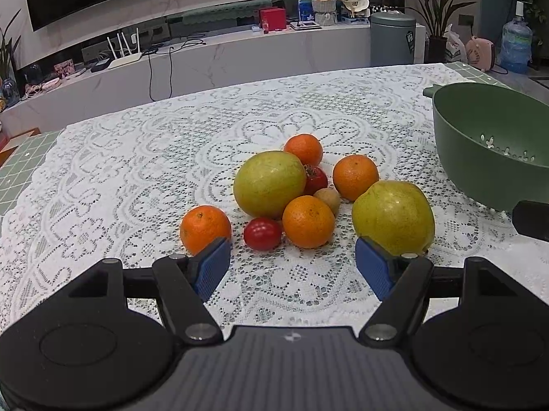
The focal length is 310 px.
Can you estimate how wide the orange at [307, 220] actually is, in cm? 4.5 cm
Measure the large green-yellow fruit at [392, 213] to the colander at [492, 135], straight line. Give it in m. 0.268 m
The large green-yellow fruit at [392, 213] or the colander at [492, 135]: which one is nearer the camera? the large green-yellow fruit
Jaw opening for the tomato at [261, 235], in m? 0.033 m
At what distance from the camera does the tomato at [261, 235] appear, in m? 0.256 m
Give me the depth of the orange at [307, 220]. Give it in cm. 24.8 cm
